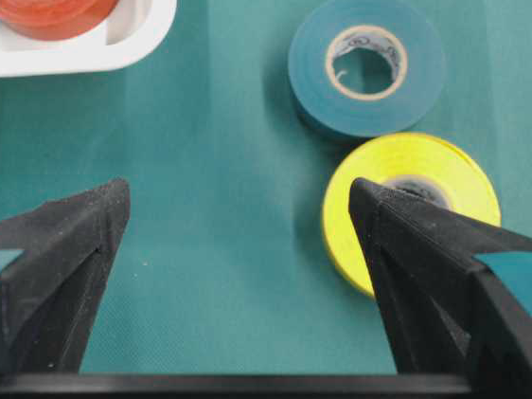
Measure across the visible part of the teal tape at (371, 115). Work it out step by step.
Actual size ≈ 7.0 cm
Edge pixels: (292, 83), (441, 47)
Apparent size = √((441 − 292)² + (83 − 47)²) = 153 px
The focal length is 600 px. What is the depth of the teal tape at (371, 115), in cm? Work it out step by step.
Distance from the camera = focal length × actual size / apparent size = 600 × 7.0 / 153 = 27.5 cm
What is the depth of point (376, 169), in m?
0.26
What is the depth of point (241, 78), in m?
0.30
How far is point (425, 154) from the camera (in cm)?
26.1
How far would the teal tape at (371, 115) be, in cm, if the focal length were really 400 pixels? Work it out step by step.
Distance from the camera = focal length × actual size / apparent size = 400 × 7.0 / 153 = 18.3 cm
